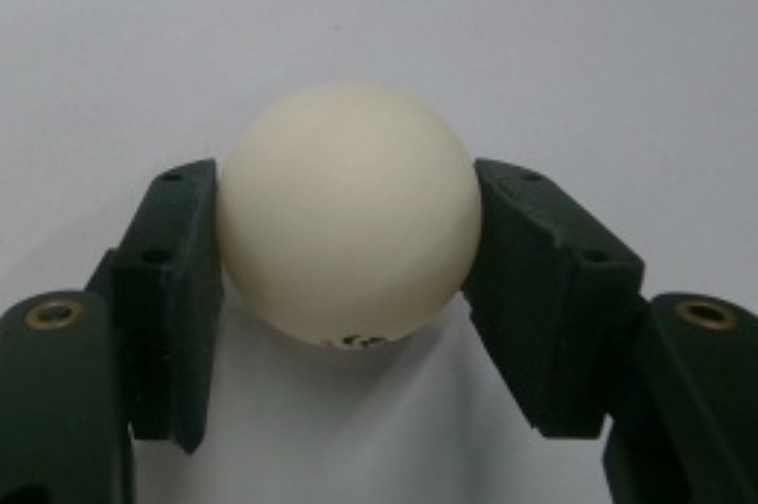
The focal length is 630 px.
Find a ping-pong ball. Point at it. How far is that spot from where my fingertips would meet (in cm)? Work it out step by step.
Where the fingertips would meet: at (330, 240), depth: about 10.8 cm
Ping-pong ball: at (348, 187), depth: about 7.3 cm
Forward = object depth - fingertip depth = 7.3 - 10.8 = -3.5 cm
Right of the fingertips: about 0.1 cm
Down from the fingertips: about -0.4 cm
Total distance = sqrt(forward^2 + right^2 + down^2) = sqrt((-3.5)^2 + 0.1^2 + (-0.4)^2) = 3.5 cm
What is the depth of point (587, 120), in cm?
14.4
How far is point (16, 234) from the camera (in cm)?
10.8
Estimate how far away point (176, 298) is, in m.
0.073
